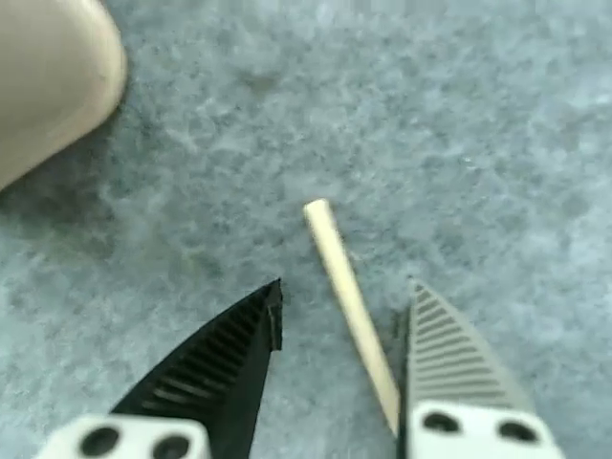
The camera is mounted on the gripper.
Range to the spot at (520,322), in cm? Leave out the unit.
13.5
From where this photo was taken, how far away is the spot at (286,389), in cm? Leave out the unit.
14.6
Which one's further back, the spot at (569,415) or the spot at (431,417)?
spot at (569,415)
How far is the single chopstick at (330,244) from where the picture was taken, in cm? Leave out the unit.
12.9
Who is nearer to the camera, the spot at (119,240) or the spot at (234,385)?
spot at (234,385)
What's the straight distance from the spot at (520,322) over to the single chopstick at (330,244), in cm? Leave out the unit.
6.4
